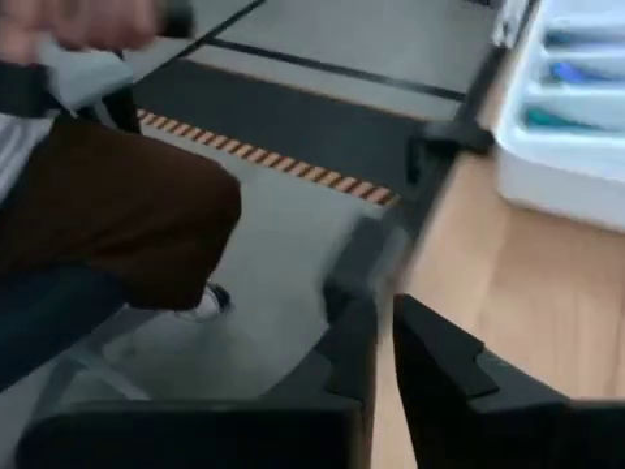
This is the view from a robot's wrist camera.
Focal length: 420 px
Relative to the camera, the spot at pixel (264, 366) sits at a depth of 104.3 centimetres.
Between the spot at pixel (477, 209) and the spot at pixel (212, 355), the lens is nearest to the spot at pixel (477, 209).
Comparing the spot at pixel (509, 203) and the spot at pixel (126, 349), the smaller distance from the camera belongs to the spot at pixel (509, 203).
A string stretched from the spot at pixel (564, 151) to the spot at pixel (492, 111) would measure 7.6 centimetres.
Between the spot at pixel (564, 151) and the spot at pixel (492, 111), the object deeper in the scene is the spot at pixel (492, 111).
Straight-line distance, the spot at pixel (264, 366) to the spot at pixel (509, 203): 88.7 centimetres.
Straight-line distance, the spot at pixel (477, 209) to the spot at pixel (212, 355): 94.6 centimetres.
